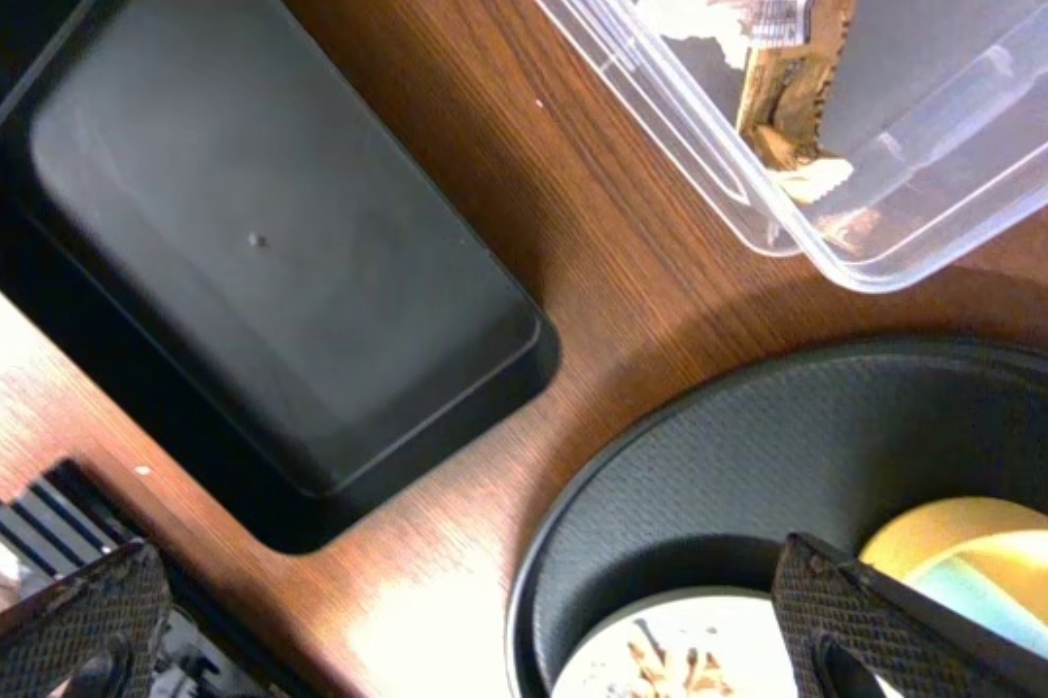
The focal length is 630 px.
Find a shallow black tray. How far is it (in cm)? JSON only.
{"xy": [139, 150], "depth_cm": 30.1}
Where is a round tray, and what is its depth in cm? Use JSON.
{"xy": [852, 432], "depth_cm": 30.9}
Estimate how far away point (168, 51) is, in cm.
28.4
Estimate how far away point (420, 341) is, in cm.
31.8
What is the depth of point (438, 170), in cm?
29.0
